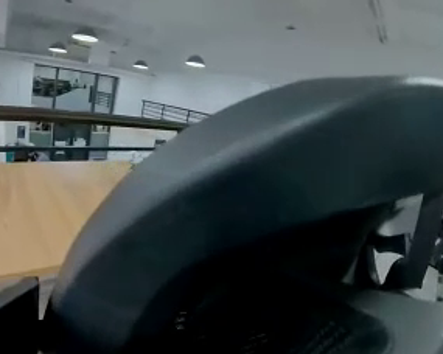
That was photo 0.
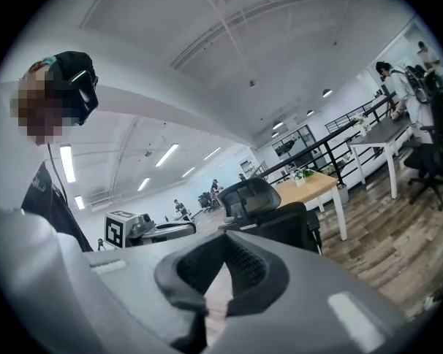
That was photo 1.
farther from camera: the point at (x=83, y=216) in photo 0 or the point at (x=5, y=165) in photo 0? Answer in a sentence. The point at (x=5, y=165) in photo 0 is further.
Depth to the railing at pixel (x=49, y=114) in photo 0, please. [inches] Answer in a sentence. The depth is 44.3 inches.
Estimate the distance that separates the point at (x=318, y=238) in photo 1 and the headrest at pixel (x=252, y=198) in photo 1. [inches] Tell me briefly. Best guess: 30.0 inches.
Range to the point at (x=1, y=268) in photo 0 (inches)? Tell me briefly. Close to 15.2 inches.
